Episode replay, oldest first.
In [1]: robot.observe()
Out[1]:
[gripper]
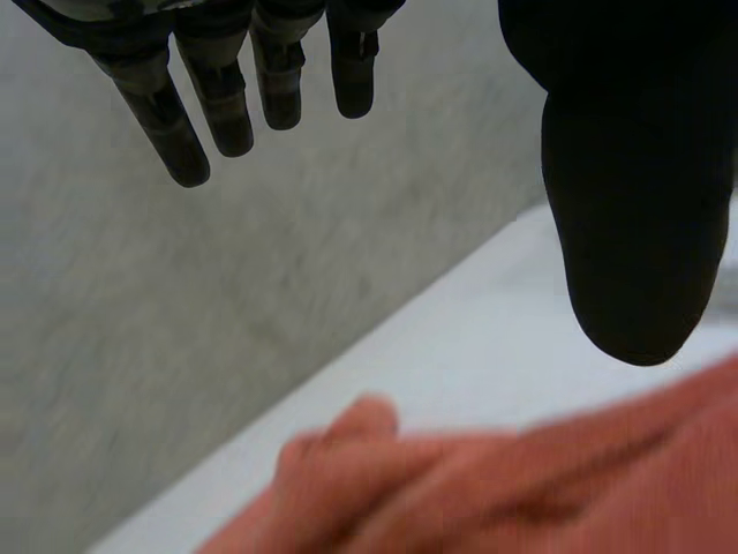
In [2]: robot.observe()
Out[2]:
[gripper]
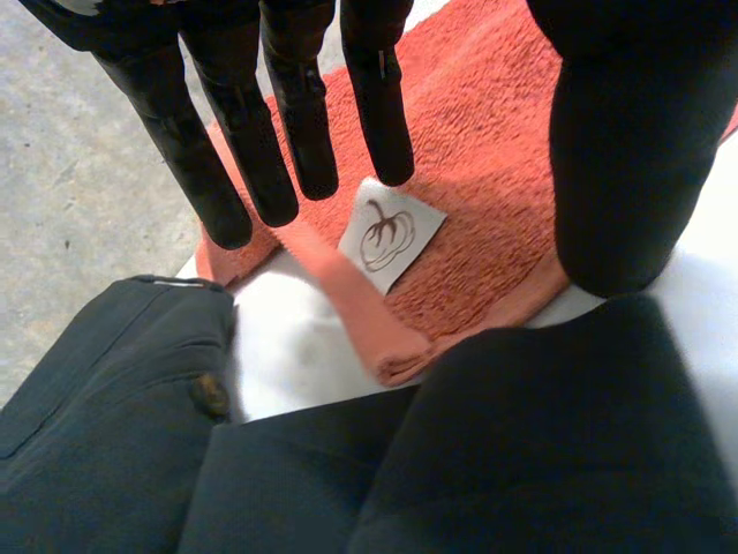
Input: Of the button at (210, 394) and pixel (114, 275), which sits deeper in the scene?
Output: pixel (114, 275)
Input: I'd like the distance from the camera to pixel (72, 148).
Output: about 45.0 centimeters
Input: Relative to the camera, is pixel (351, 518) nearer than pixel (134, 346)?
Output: yes
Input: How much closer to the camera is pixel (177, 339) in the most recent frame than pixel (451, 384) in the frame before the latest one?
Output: 29.6 centimeters
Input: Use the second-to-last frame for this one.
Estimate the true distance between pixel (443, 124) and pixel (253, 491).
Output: about 72.4 centimeters
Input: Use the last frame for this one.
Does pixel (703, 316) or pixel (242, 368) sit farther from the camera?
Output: pixel (242, 368)
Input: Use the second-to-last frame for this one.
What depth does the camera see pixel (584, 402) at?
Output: about 34.5 centimeters
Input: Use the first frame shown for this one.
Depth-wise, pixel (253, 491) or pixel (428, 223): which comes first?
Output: pixel (253, 491)
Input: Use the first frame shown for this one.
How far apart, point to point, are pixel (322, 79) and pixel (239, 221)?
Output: about 29.0 centimeters
